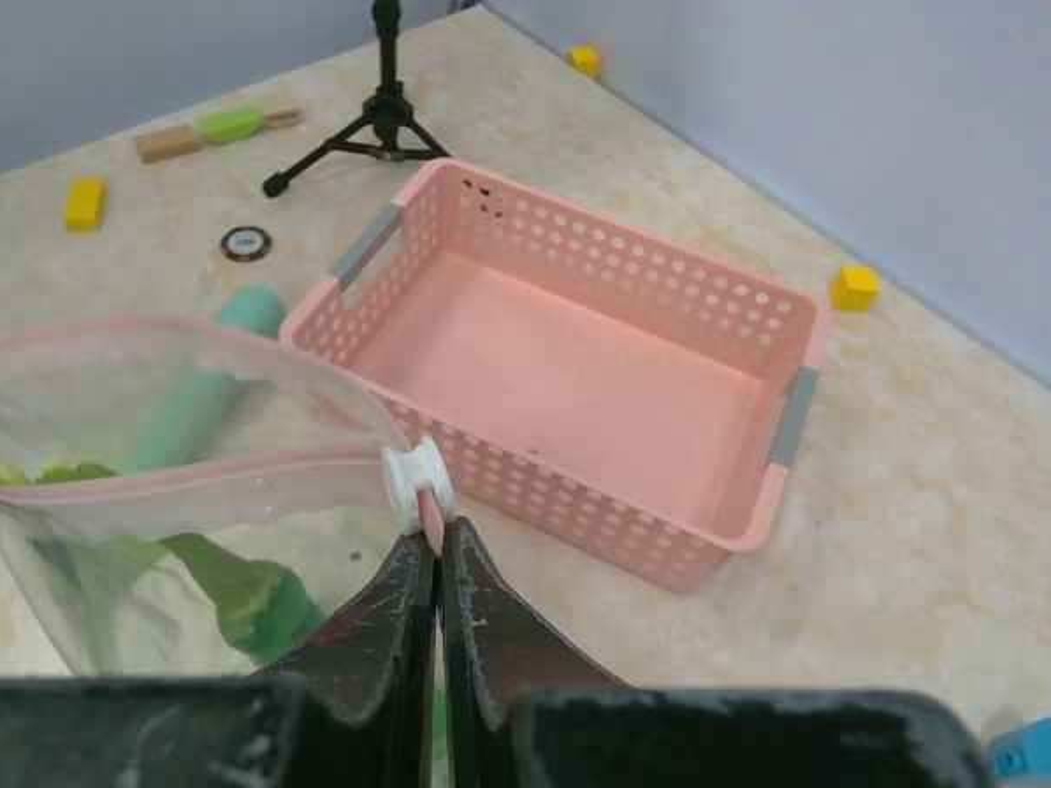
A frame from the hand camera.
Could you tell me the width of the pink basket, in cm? 29.4 cm.
